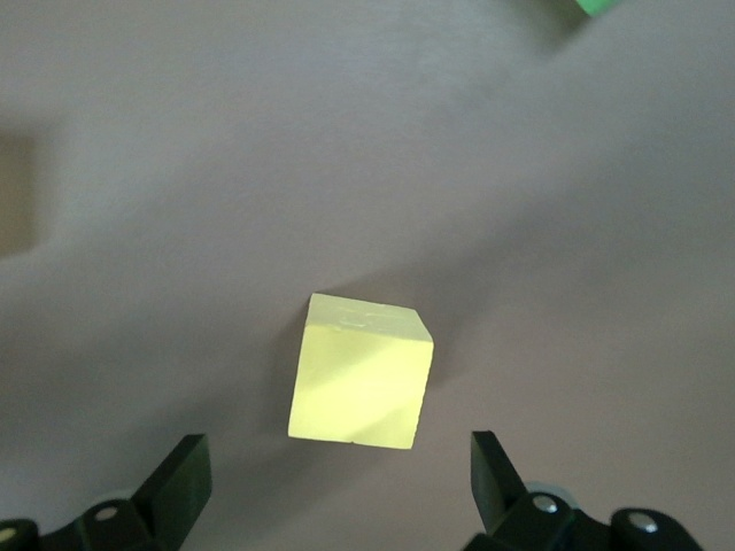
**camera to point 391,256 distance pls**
26.2 centimetres

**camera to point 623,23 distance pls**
24.5 centimetres

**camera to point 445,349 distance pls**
27.7 centimetres

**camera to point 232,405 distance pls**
27.4 centimetres

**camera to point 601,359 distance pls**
28.8 centimetres

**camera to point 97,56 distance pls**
22.8 centimetres

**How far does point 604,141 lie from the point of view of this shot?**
25.8 centimetres

